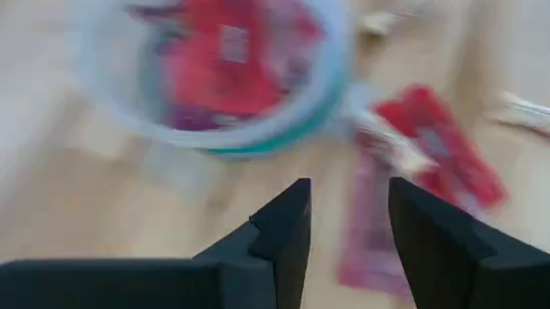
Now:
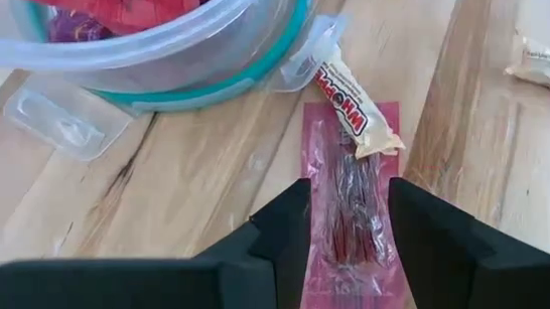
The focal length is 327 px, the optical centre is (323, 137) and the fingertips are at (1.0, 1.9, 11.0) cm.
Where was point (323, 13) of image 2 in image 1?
[356, 82]
